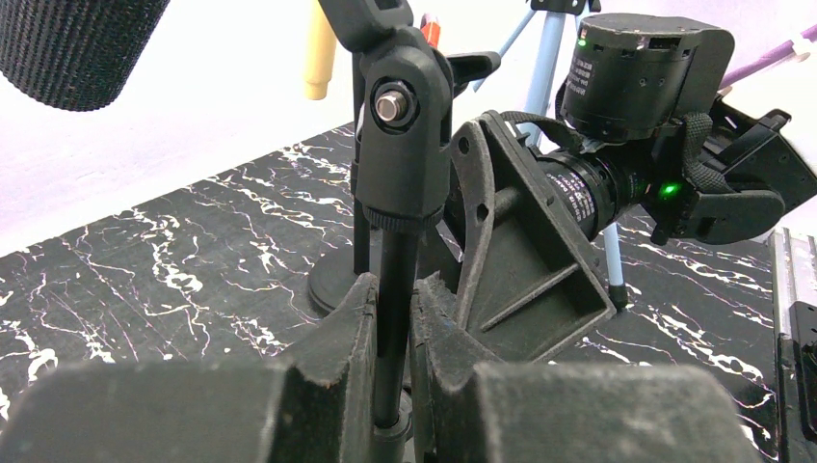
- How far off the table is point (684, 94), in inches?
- Around 10.1 inches.
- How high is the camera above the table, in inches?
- Around 12.2 inches.
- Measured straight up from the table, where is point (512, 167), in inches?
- Around 9.2 inches.
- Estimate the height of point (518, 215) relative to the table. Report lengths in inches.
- Around 8.5 inches.
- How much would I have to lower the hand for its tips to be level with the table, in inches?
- Around 8.2 inches.
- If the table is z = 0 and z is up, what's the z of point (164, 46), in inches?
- Around 6.9 inches.
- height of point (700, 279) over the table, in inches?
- Around 0.0 inches.
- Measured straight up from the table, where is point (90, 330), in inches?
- Around 0.0 inches.
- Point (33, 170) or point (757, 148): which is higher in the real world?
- Point (757, 148).
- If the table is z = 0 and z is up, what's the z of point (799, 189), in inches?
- Around 8.3 inches.
